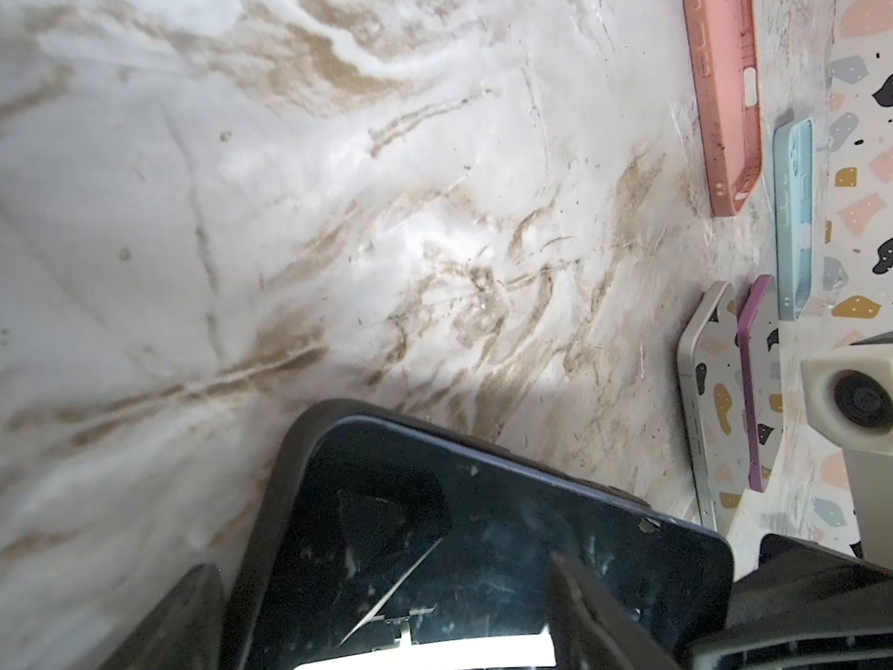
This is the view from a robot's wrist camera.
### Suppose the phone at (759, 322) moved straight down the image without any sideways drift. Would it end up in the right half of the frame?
Yes

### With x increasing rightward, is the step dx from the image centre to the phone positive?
Yes

